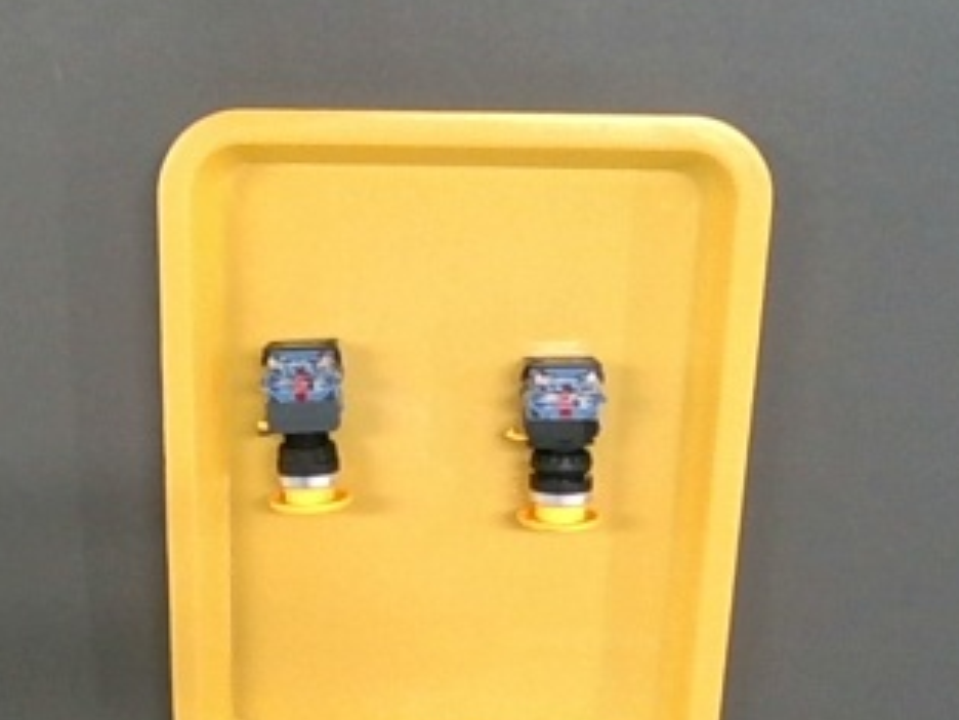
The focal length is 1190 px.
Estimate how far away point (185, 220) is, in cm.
53.0
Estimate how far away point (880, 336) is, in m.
0.546
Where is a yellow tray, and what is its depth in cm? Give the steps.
Position in the image: (401, 650)
Opposite edges: (168, 456), (742, 467)
Size in the image = sqrt((742 - 168)^2 + (467 - 456)^2) = 574 px
Real size ≈ 26.5 cm
Distance = focal length * real size / size in the image = 1190 * 26.5 / 574 = 54.9 cm
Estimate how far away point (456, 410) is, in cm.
56.8
